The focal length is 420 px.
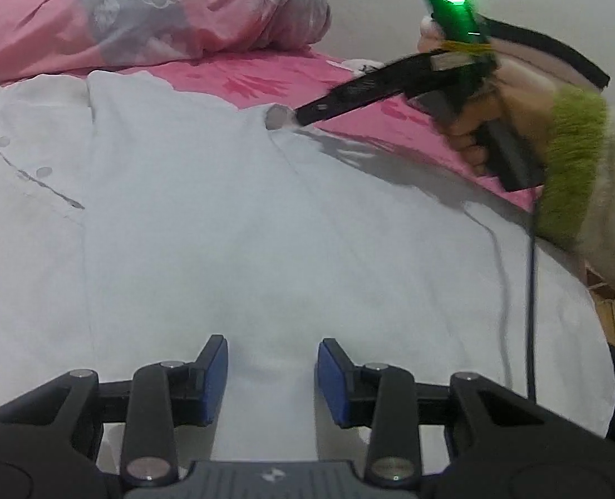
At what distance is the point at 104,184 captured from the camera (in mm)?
237

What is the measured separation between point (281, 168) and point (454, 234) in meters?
0.133

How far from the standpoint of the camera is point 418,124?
21.61 inches

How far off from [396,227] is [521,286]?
0.302 ft

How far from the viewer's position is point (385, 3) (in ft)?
4.517

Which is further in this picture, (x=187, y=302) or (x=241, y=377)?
(x=187, y=302)

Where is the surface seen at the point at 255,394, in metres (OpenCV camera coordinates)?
(-0.018, 0.053, 0.146)

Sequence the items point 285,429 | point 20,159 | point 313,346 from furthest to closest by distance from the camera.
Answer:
point 20,159 > point 313,346 > point 285,429

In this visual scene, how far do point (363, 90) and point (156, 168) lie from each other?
162 millimetres

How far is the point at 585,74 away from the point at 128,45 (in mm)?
620

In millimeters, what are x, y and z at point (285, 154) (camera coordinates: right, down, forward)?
(-17, -76, 326)

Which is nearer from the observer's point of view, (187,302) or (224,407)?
(224,407)

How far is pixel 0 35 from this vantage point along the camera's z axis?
353mm

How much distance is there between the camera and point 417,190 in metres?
0.314

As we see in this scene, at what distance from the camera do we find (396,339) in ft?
0.600

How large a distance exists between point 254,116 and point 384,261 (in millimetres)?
206

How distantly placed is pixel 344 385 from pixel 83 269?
13.8 cm

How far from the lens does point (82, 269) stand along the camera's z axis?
17.5 cm

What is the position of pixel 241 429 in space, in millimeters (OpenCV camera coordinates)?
(-22, 62, 132)

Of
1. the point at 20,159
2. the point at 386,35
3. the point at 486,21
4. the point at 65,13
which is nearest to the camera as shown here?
the point at 20,159

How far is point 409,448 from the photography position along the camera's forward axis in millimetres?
66

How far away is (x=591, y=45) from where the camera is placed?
1023 millimetres

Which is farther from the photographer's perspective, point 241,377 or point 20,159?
point 20,159
